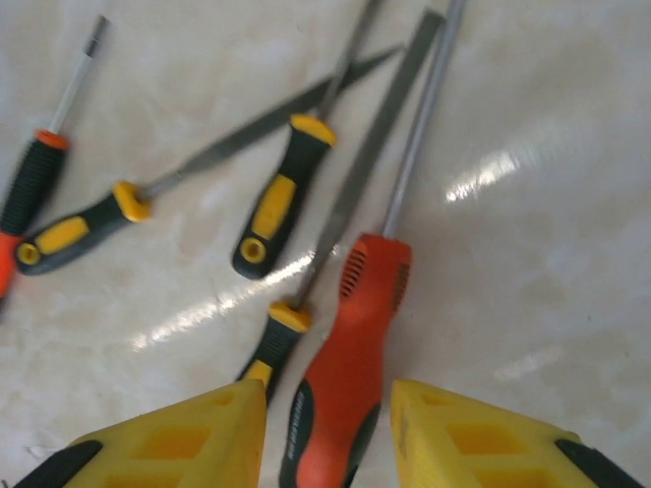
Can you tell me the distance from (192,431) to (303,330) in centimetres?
7.8

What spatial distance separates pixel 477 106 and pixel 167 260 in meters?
0.133

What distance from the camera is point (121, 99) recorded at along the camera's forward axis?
0.529ft

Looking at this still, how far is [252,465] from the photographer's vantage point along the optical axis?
81 mm

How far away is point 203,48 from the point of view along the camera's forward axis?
0.501 feet

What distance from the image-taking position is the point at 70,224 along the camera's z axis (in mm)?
156

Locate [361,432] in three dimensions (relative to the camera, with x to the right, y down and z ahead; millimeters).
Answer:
(12, 60, 129)

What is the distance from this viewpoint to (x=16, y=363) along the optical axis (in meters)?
0.185

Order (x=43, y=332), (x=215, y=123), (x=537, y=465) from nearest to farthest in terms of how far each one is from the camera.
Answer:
(x=537, y=465), (x=215, y=123), (x=43, y=332)

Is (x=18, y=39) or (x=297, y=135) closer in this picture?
(x=297, y=135)

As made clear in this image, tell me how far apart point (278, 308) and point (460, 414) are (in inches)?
3.40

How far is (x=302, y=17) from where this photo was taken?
5.70 inches

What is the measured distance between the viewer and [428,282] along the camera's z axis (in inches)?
5.77

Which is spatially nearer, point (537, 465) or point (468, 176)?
point (537, 465)

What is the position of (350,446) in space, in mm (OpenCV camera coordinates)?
(8, 65, 131)

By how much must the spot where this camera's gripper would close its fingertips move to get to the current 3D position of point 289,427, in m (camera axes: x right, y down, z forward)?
(-0.013, 0.028, 0.047)

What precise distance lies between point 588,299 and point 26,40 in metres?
0.242

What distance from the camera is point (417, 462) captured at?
72 millimetres

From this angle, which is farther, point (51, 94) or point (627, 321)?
point (51, 94)

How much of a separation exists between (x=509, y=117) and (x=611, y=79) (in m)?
0.033

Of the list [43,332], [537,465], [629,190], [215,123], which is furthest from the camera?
[43,332]

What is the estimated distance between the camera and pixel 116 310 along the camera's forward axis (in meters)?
0.172

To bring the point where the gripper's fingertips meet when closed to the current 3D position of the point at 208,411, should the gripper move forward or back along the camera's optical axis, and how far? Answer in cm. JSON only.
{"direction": "back", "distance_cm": 1.9}

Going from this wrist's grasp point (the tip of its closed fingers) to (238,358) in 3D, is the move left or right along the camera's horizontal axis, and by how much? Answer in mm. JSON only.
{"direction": "left", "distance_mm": 36}

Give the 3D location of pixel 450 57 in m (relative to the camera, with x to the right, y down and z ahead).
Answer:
(0.043, -0.066, 0.137)

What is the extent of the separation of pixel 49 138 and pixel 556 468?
0.193m

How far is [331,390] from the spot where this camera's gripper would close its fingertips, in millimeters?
40
